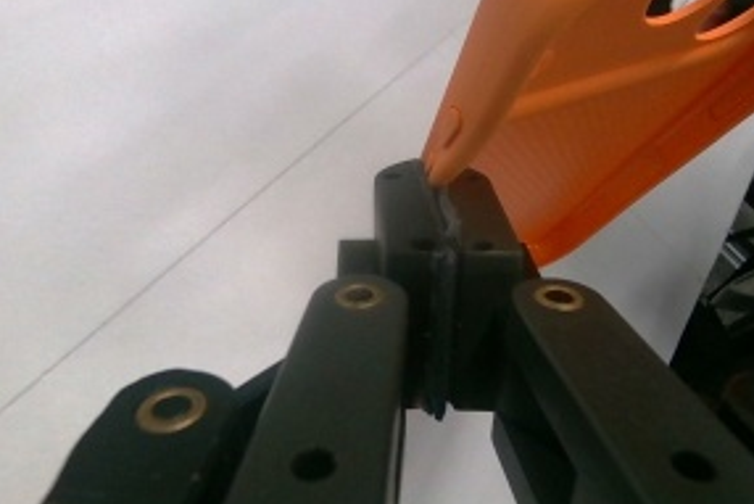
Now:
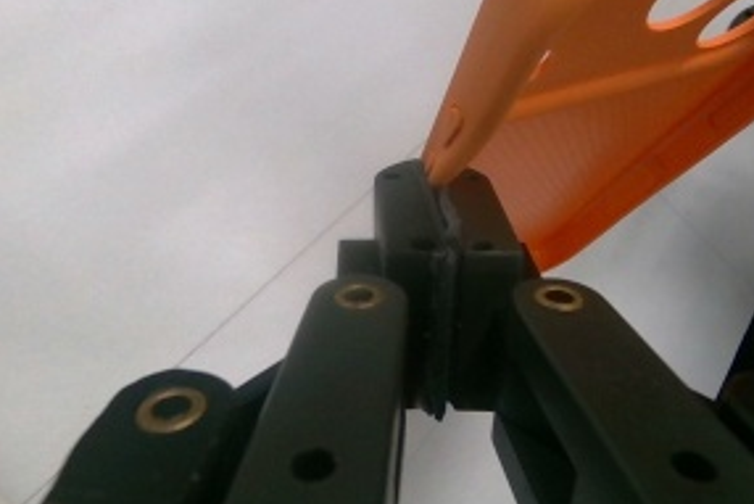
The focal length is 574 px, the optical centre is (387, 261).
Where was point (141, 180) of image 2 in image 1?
[10, 163]
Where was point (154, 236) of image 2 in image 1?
[24, 225]
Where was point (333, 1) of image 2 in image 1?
out of view
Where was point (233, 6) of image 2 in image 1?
out of view
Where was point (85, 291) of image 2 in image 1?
out of view
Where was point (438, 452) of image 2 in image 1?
hidden
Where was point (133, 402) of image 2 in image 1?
on the gripper
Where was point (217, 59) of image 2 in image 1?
[107, 30]
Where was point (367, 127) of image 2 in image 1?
[280, 107]
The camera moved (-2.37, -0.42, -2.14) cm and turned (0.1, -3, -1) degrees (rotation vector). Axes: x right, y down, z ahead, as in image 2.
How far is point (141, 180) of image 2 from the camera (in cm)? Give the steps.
Same point in image 1: (10, 163)
Lens distortion: small
Without the rotation = (10, 163) rotated by (-0.1, 3, 1) degrees = (53, 161)
Disparity in x = 53 - 141 = -88 px
Pixels from centre = 53 - 387 = -334 px
Depth = (focal length * move right - pixels from centre * move ahead) / disparity = (574 * (-2.37) - (-334) * (-2.14)) / (-88) = (-1360.38 - 714.76) / (-88) = -2075.14 / (-88) = 23.6 cm
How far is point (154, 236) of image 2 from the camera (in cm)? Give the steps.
Same point in image 1: (24, 225)
Lens distortion: small
Without the rotation = (24, 225) rotated by (-0.1, 3, 1) degrees = (65, 221)
Disparity in x = 65 - 154 = -89 px
Pixels from centre = 65 - 387 = -322 px
Depth = (focal length * move right - pixels from centre * move ahead) / disparity = (574 * (-2.37) - (-322) * (-2.14)) / (-89) = (-1360.38 - 689.08) / (-89) = -2049.46 / (-89) = 23.0 cm
